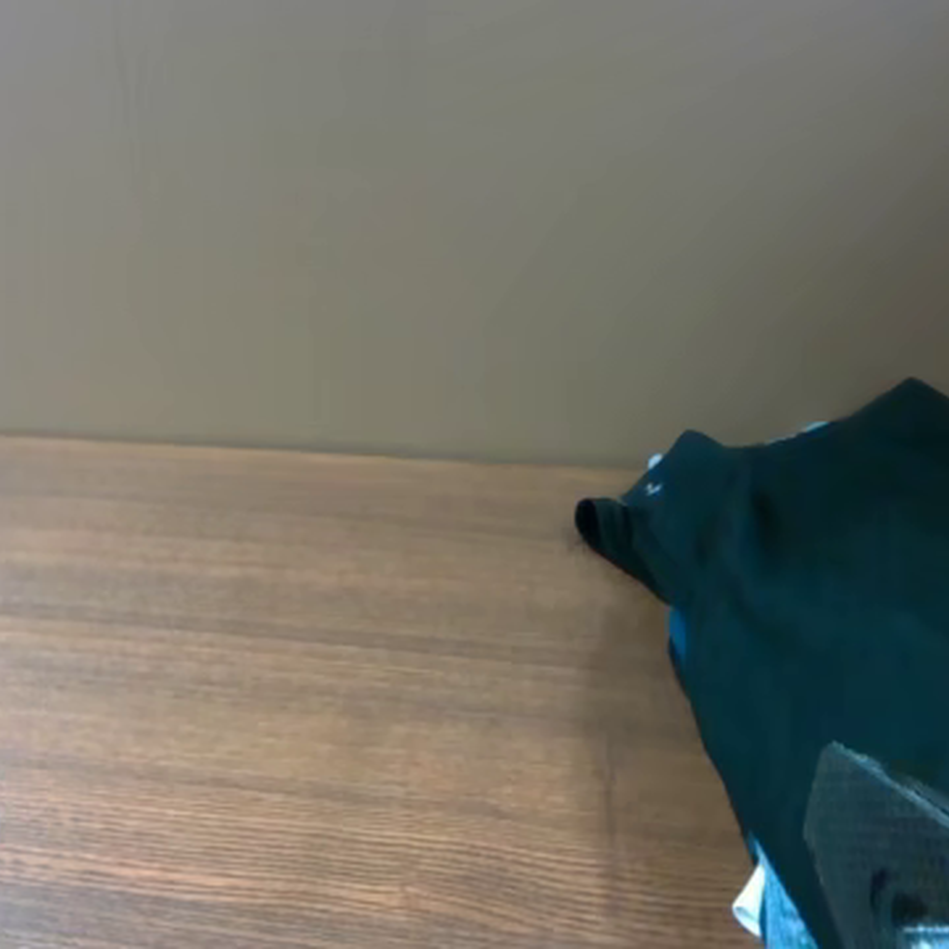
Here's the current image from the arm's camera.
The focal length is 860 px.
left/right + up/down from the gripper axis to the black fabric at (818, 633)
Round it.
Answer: Right: 17 cm; down: 15 cm.
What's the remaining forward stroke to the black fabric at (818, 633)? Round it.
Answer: About 24 cm.
